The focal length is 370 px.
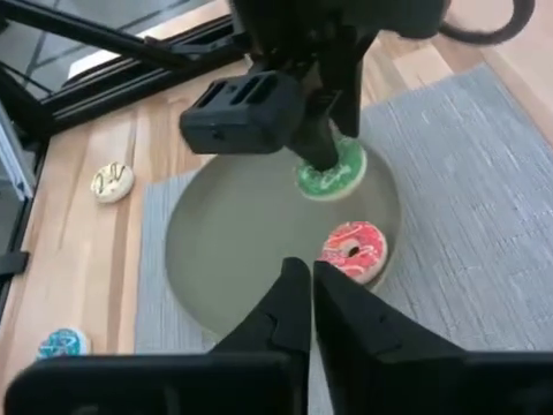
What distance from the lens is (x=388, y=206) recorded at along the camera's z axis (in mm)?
277

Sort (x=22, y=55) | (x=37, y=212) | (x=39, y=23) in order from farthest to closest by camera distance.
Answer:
(x=22, y=55)
(x=37, y=212)
(x=39, y=23)

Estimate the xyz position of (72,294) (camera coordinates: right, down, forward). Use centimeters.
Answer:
(-19.7, 8.4, 35.5)

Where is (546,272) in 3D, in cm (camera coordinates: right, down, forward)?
(17.5, 4.2, 24.0)

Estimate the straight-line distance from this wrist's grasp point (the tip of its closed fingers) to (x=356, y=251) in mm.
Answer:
161

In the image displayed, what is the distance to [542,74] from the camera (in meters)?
0.324

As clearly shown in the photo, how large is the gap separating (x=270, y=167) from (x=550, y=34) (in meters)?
0.287

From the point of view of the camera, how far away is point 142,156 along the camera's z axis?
434 millimetres

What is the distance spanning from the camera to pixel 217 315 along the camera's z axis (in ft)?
0.921

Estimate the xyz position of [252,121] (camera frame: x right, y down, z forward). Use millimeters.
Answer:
(-10, -34, 150)

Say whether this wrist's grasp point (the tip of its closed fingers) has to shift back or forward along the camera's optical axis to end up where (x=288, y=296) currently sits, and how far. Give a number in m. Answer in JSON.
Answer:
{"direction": "back", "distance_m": 0.029}

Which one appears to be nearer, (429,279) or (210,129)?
(210,129)

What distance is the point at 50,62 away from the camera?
7.708ft

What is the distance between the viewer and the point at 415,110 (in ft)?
1.131

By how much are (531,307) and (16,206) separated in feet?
1.759

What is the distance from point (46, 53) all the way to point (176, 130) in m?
2.610

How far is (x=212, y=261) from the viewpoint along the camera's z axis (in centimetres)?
31.2

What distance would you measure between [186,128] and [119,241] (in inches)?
9.63

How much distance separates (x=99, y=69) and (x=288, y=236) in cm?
42.8

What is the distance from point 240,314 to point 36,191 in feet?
1.136

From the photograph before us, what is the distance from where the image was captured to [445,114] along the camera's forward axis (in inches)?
13.03

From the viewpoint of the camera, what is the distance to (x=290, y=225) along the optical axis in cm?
31.1

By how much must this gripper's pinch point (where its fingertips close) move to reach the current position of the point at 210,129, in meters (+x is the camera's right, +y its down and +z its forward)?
(-0.039, -0.053, 0.054)

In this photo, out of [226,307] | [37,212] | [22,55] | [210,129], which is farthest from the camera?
[22,55]

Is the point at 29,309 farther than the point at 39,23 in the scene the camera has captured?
No

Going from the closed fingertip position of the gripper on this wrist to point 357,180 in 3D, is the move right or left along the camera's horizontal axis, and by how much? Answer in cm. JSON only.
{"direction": "right", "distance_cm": 4.0}

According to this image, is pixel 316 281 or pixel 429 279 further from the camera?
pixel 429 279
